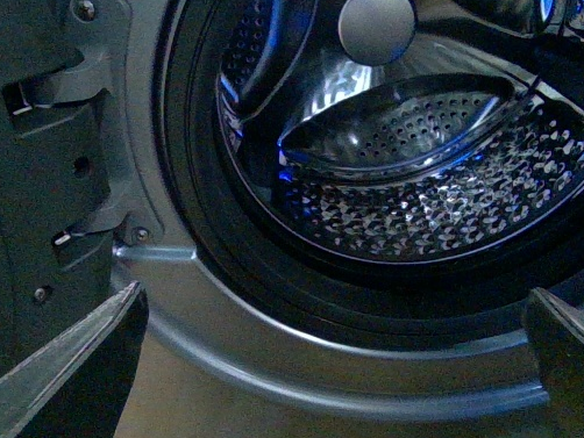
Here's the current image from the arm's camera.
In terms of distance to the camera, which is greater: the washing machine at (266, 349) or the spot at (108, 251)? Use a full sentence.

Comparing the spot at (108, 251) and the washing machine at (266, 349), the more distant object is the washing machine at (266, 349).

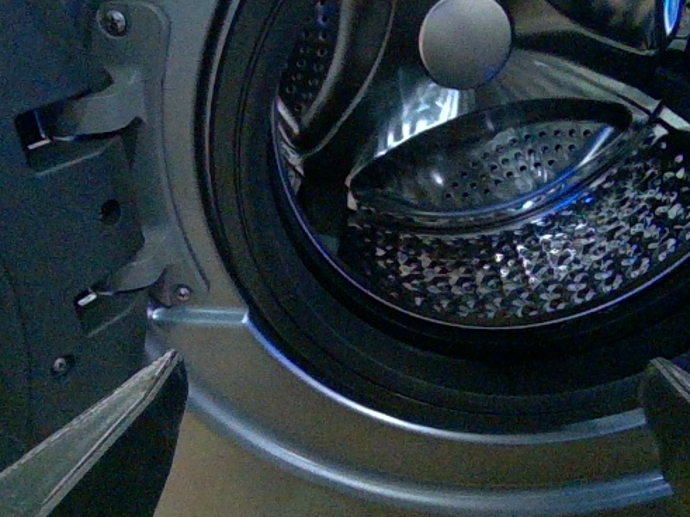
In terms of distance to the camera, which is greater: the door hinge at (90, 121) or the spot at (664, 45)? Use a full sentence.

Comparing the spot at (664, 45) and the door hinge at (90, 121), the more distant object is the spot at (664, 45).

